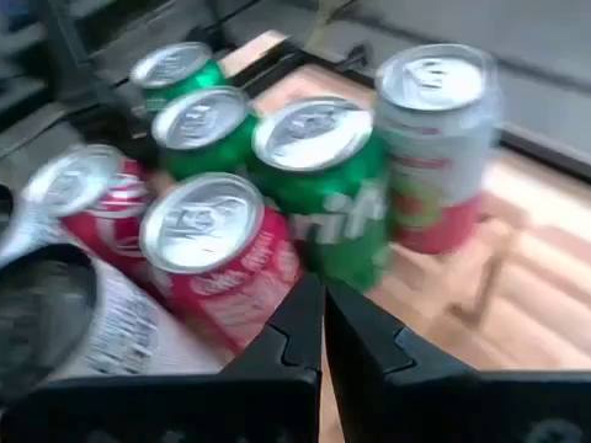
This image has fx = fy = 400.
Question: How much distance separates the camera from the spot at pixel (352, 76)? Reply in plain English.
Answer: About 69.6 centimetres.

Question: Taking 690 centimetres as the threshold, is the spot at pixel (208, 22) beyond it from the camera? Return a boolean.
Answer: False

Question: camera to the spot at pixel (447, 329) distance pls
Reply in plain English.
Answer: The camera is 40.8 centimetres from the spot at pixel (447, 329).

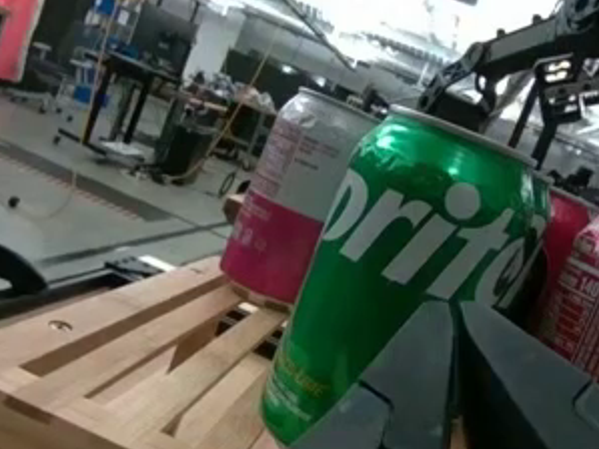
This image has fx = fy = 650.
Question: How much distance separates the camera from the spot at pixel (169, 169)? Reply in plain English.
Answer: About 619.0 centimetres.

Question: Taking 150 centimetres as the threshold, is the spot at pixel (491, 79) beyond it from the camera? Return a boolean.
Answer: False

Question: camera to the spot at pixel (213, 19) distance pls
Reply in plain English.
Answer: The camera is 600.5 centimetres from the spot at pixel (213, 19).

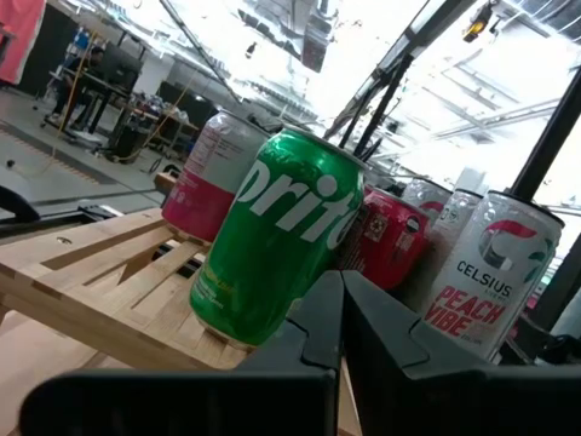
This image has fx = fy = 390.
Question: How much distance separates the camera from the spot at pixel (407, 153)? Reply in plain English.
Answer: About 547.8 centimetres.

Question: Taking 28 centimetres as the threshold, is the spot at pixel (61, 328) beyond it from the camera? Return a boolean.
Answer: False

Question: camera to the spot at pixel (269, 24) distance pls
Reply in plain English.
Answer: The camera is 535.7 centimetres from the spot at pixel (269, 24).

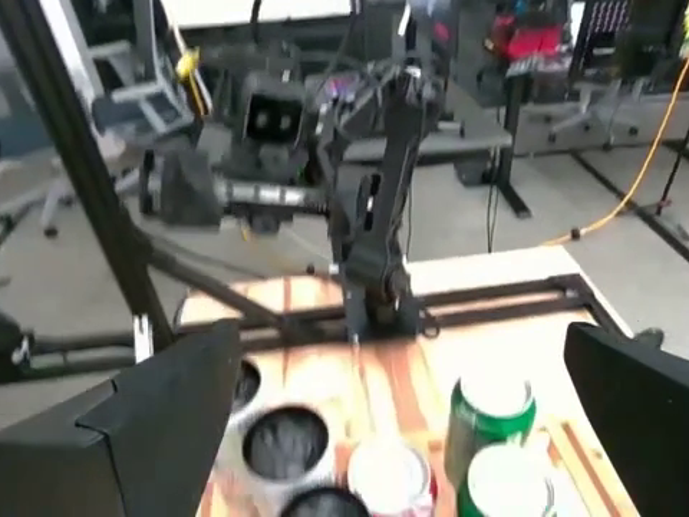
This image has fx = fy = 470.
Question: How much distance separates the camera from the spot at pixel (638, 220)? Reply in plain English.
Answer: About 246.5 centimetres.

Question: Taking 500 centimetres as the threshold, is the spot at pixel (68, 52) beyond it from the camera? Return a boolean.
Answer: False

Question: camera to the spot at pixel (582, 188) distance pls
Reply in plain English.
Answer: The camera is 276.3 centimetres from the spot at pixel (582, 188).

